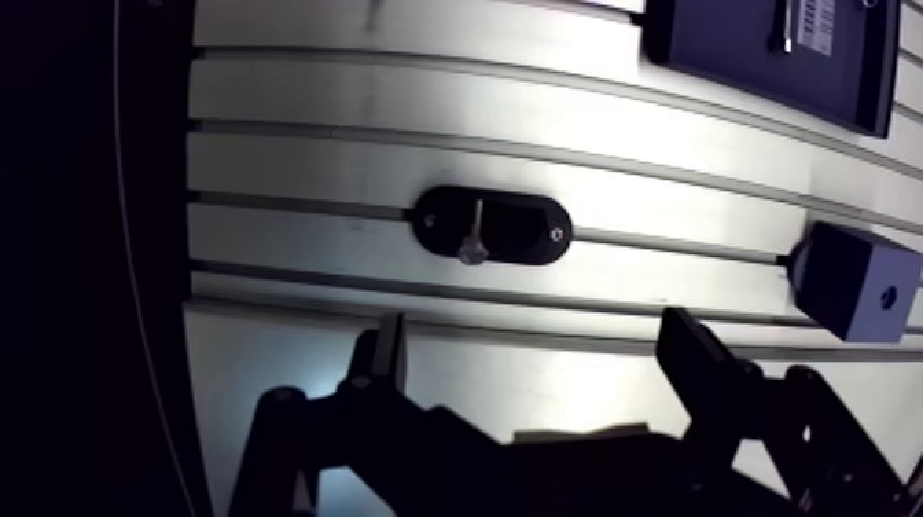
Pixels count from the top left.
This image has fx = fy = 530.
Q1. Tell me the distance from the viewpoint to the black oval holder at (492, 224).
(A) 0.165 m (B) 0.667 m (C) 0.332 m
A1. (C)

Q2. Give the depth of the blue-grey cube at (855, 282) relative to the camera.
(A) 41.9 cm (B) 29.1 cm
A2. (B)

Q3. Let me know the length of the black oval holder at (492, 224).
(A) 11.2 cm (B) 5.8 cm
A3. (A)

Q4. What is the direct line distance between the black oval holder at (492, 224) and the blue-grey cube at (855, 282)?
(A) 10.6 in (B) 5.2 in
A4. (A)

